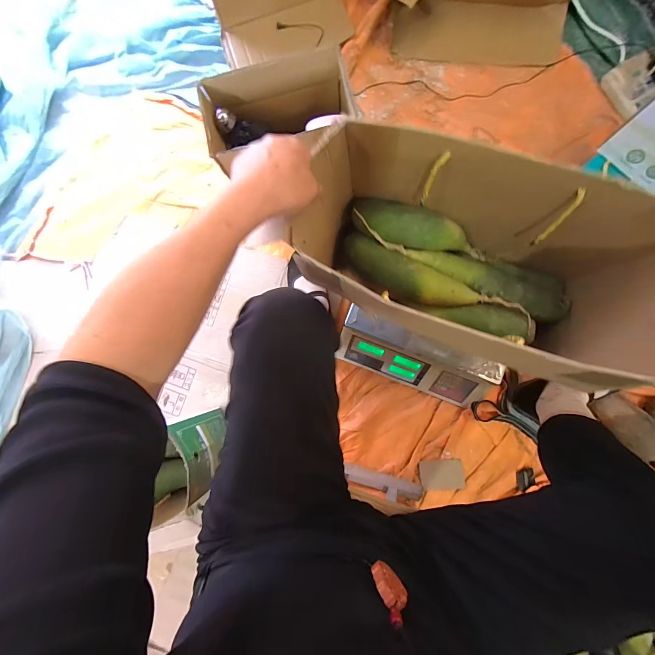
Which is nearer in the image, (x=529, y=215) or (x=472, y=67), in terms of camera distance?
(x=529, y=215)

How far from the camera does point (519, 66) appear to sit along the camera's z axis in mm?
799

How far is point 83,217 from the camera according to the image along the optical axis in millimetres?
851

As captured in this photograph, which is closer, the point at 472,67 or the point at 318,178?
the point at 318,178

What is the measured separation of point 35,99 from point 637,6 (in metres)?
1.532

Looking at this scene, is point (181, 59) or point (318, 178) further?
point (181, 59)

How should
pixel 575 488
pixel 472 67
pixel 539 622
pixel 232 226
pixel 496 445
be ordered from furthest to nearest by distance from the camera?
pixel 472 67
pixel 496 445
pixel 575 488
pixel 539 622
pixel 232 226

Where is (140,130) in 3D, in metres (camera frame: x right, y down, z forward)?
(-0.515, -0.541, 0.873)

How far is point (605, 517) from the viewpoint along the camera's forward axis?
1.135ft

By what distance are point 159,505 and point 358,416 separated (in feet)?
1.419

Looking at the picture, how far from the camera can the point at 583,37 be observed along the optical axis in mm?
784

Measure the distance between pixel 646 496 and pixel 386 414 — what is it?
445 mm

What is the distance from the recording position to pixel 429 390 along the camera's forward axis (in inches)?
28.33

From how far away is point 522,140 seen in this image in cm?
78.1

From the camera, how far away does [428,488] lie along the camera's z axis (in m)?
0.716

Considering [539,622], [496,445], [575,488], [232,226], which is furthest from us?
[496,445]

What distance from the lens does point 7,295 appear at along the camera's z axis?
842 mm

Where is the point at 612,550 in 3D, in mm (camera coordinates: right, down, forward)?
(299, 234, 333)

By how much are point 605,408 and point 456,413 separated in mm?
302

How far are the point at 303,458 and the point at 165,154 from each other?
0.892 m

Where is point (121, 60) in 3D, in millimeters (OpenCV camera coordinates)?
(-569, -739, 878)

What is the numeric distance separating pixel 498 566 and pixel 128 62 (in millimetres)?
1355

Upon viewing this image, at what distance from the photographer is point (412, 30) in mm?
831
